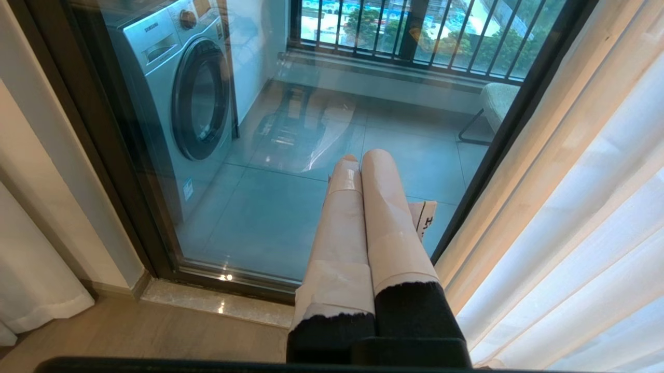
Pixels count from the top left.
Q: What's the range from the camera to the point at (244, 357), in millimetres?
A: 1124
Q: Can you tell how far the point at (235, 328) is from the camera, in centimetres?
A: 120
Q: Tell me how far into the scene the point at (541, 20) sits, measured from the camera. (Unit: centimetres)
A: 55
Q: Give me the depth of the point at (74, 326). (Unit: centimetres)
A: 112
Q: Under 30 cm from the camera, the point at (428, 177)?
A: Nope.
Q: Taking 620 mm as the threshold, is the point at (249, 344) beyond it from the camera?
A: Yep.
